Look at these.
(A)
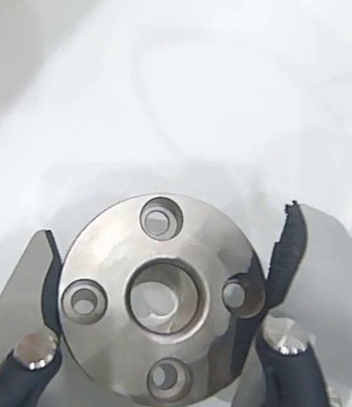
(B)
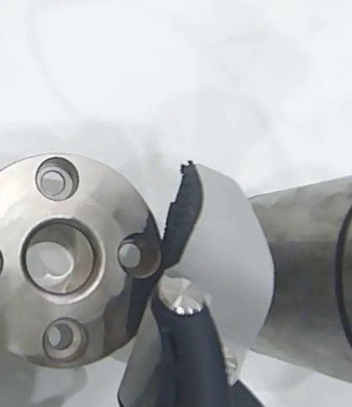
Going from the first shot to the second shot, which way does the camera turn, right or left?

Right.

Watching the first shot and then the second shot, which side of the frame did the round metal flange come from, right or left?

Right.

